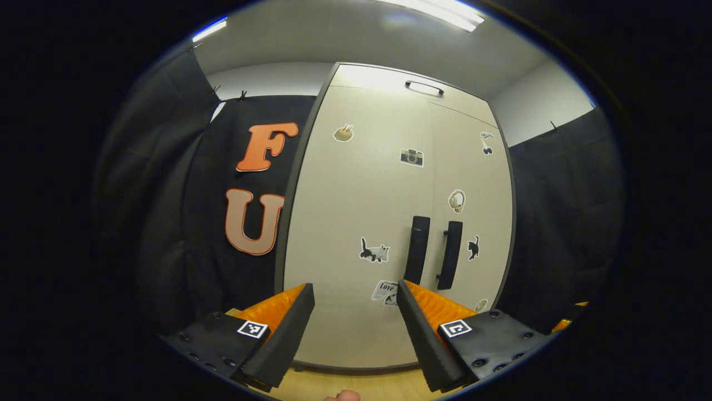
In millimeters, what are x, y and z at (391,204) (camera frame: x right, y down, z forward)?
(61, 3, 300)

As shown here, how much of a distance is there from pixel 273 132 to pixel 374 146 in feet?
2.437

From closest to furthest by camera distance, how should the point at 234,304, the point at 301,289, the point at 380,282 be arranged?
the point at 301,289 → the point at 380,282 → the point at 234,304

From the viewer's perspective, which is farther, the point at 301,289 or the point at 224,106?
the point at 224,106

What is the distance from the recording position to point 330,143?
321 millimetres

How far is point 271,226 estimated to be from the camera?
2.391 feet

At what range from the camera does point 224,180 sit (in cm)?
71.5

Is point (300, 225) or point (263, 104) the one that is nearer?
point (300, 225)

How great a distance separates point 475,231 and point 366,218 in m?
0.225

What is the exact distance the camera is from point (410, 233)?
11.43 inches

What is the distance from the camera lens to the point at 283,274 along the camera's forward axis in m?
0.271

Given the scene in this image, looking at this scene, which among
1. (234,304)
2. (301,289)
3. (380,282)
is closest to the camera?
(301,289)

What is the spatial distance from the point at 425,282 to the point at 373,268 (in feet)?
0.339

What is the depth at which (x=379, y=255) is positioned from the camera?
0.283 m

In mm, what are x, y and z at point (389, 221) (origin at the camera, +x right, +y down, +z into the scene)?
(56, 37, 294)

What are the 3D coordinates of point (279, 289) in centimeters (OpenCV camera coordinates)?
(-13.6, 17.8, 26.3)

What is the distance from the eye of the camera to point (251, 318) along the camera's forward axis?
0.073 meters

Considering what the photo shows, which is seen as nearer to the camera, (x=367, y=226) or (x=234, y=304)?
(x=367, y=226)

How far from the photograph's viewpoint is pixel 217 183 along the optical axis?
2.298 ft

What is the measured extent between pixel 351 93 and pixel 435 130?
22.2 centimetres

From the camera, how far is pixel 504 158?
0.333 meters

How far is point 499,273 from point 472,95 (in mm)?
597

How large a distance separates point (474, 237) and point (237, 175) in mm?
957
